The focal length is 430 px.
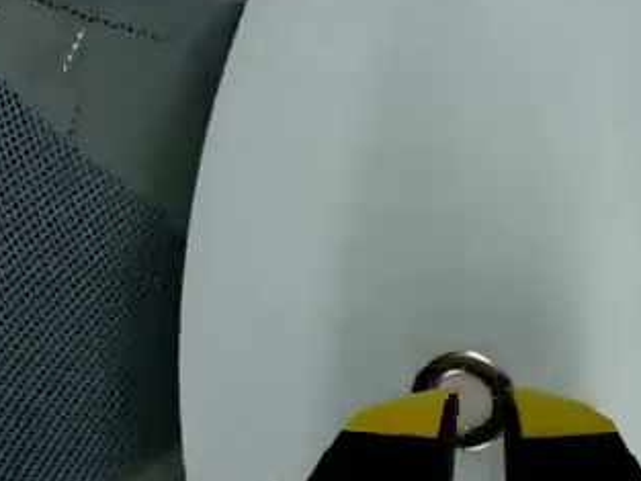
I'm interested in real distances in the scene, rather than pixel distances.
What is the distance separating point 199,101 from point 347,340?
15.3 centimetres

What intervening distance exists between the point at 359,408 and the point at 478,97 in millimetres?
131

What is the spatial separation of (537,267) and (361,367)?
0.07m

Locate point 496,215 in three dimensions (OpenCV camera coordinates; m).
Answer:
(0.063, -0.009, 0.147)

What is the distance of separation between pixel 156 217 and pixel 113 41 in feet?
0.31

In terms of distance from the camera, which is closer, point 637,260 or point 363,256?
point 637,260

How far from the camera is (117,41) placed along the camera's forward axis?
0.20 meters

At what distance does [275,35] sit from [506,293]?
169mm

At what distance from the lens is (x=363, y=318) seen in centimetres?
16.1

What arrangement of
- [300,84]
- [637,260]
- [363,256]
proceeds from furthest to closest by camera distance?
[300,84], [363,256], [637,260]

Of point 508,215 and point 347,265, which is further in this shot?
point 347,265

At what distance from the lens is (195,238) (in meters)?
0.20

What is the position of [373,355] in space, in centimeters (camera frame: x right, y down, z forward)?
(1.8, 4.2, 15.7)

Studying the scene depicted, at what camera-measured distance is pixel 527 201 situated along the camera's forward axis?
14.3cm

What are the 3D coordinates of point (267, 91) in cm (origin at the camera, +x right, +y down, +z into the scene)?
(-2.9, -7.0, 20.2)

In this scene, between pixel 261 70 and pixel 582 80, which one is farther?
pixel 261 70

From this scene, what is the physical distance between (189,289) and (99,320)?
0.06 metres

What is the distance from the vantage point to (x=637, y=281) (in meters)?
0.12

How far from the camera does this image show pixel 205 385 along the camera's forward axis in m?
0.18

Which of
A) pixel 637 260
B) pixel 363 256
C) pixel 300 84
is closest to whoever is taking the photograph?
pixel 637 260

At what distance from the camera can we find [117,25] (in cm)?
19.4

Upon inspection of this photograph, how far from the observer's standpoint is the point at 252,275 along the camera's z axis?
0.18 meters

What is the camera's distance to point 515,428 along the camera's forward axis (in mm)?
89
